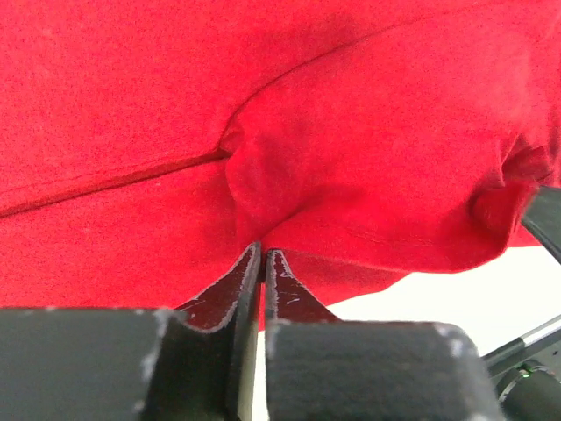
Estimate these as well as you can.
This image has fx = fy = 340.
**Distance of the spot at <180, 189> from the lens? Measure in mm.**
168 mm

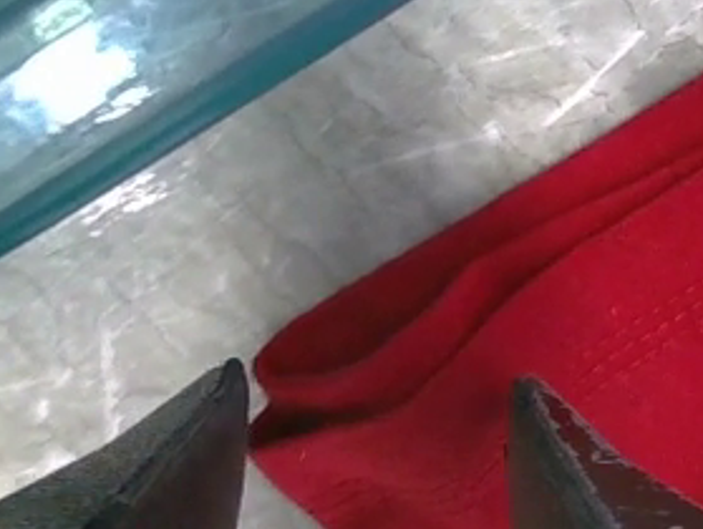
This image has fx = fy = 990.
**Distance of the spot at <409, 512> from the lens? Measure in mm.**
171 mm

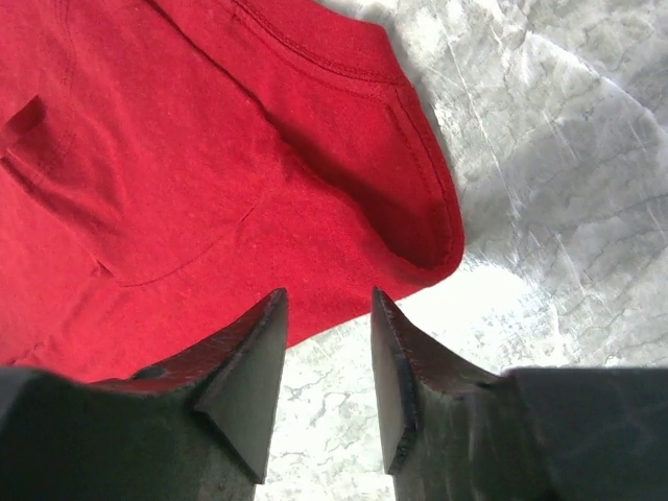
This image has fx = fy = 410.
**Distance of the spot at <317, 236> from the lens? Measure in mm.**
191 mm

